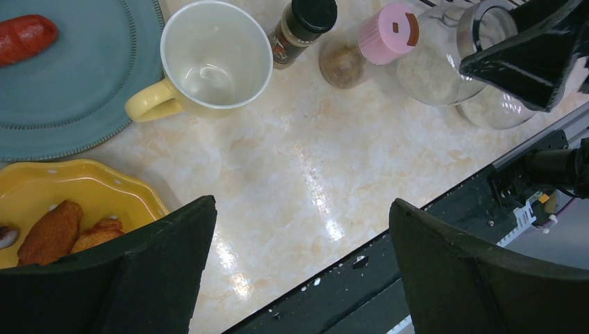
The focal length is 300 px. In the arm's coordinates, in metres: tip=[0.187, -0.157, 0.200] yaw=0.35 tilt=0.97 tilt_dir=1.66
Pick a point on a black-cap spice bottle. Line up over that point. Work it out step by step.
Black-cap spice bottle: at (302, 24)
Going straight down, the gripper lands at: (237, 193)
Offset right in the picture ~ 0.034 m
Offset up in the picture ~ 0.140 m
Picture right, in the arm's axes = (cos(yaw), sin(yaw)) = (cos(0.35), sin(0.35)) = (0.939, 0.343)
Picture up, in the arm's axes = (-sin(yaw), cos(yaw)) = (-0.343, 0.939)
Move = offset right * picture right + offset up * picture up = 0.034 * (0.939, 0.343) + 0.140 * (-0.343, 0.939) = (-0.016, 0.143) m
New position = tip + move = (0.187, -0.157) + (-0.016, 0.143) = (0.171, -0.014) m
Length of the move = sqrt((-0.016)**2 + 0.143**2) = 0.144 m
Lined up already (within 0.02 m)? 0.144 >= 0.02, so no
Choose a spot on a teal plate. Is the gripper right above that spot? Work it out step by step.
Teal plate: at (62, 90)
Going straight down, the gripper lands at: (237, 193)
Offset right in the picture ~ -0.157 m
Offset up in the picture ~ 0.091 m
Picture right, in the arm's axes = (cos(yaw), sin(yaw)) = (cos(0.35), sin(0.35)) = (0.939, 0.343)
Picture up, in the arm's axes = (-sin(yaw), cos(yaw)) = (-0.343, 0.939)
Move = offset right * picture right + offset up * picture up = -0.157 * (0.939, 0.343) + 0.091 * (-0.343, 0.939) = (-0.179, 0.032) m
New position = tip + move = (0.187, -0.157) + (-0.179, 0.032) = (0.008, -0.125) m
Length of the move = sqrt((-0.179)**2 + 0.032**2) = 0.182 m
Lined up (within 0.02 m)? 0.182 >= 0.02, so no
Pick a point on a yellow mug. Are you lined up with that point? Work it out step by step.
Yellow mug: at (214, 59)
Going straight down, the gripper lands at: (237, 193)
Offset right in the picture ~ -0.028 m
Offset up in the picture ~ 0.134 m
Picture right, in the arm's axes = (cos(yaw), sin(yaw)) = (cos(0.35), sin(0.35)) = (0.939, 0.343)
Picture up, in the arm's axes = (-sin(yaw), cos(yaw)) = (-0.343, 0.939)
Move = offset right * picture right + offset up * picture up = -0.028 * (0.939, 0.343) + 0.134 * (-0.343, 0.939) = (-0.072, 0.116) m
New position = tip + move = (0.187, -0.157) + (-0.072, 0.116) = (0.115, -0.041) m
Length of the move = sqrt((-0.072)**2 + 0.116**2) = 0.137 m
Lined up (within 0.02 m)? 0.137 >= 0.02, so no
